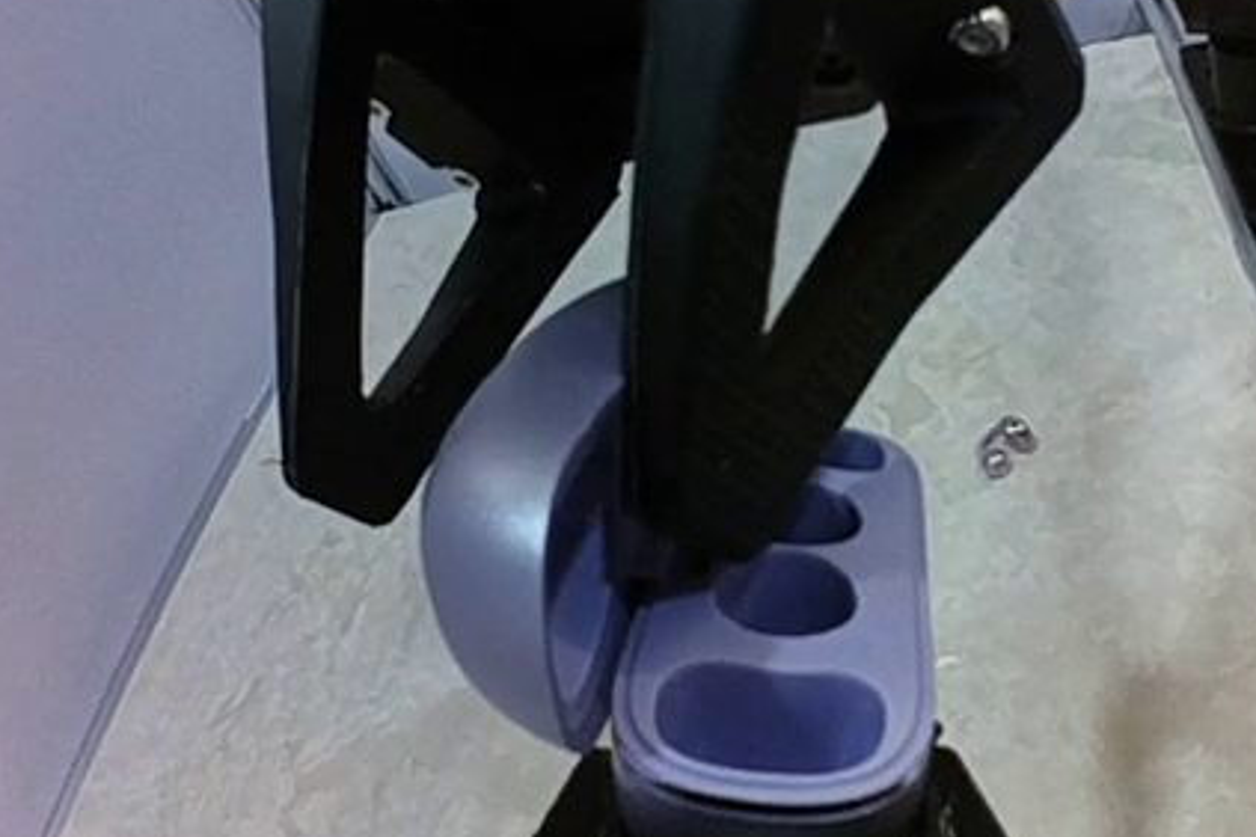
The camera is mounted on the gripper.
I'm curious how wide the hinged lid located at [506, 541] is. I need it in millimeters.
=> About 16 mm
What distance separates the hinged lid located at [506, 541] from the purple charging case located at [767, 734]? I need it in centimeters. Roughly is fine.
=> About 3 cm
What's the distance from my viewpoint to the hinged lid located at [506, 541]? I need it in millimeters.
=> About 75 mm
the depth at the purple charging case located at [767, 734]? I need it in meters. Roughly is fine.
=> About 0.08 m
